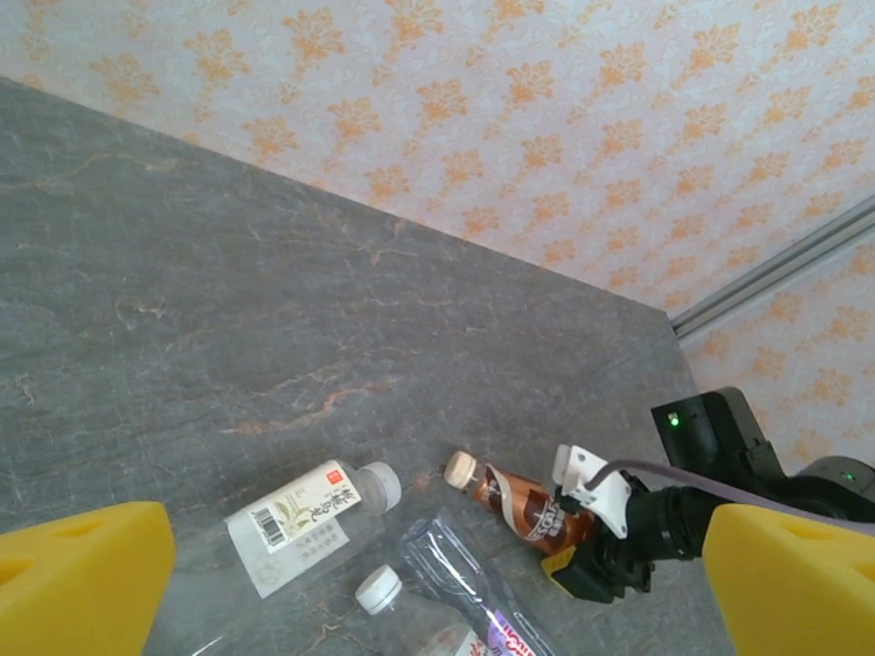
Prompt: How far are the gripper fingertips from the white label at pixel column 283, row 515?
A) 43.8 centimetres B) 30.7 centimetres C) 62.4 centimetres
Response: B

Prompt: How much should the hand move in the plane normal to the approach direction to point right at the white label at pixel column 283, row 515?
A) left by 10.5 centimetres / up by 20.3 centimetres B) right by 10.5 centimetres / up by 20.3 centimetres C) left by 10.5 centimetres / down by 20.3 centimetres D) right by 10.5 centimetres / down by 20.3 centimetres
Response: C

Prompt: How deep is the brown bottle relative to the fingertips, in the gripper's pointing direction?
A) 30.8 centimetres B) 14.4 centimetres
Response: A

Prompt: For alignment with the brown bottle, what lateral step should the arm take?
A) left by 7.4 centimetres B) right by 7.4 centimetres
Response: B

